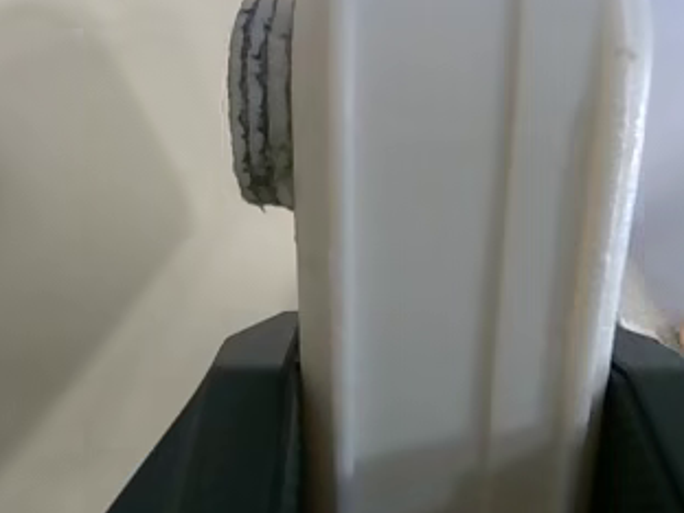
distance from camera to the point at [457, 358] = 7.3 cm
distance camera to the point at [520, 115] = 7.2 cm
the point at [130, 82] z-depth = 25.7 cm
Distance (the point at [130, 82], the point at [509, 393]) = 20.9 cm
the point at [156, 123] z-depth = 25.8 cm
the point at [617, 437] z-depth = 7.2 cm
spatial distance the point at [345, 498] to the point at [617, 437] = 2.4 cm
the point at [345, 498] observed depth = 7.6 cm
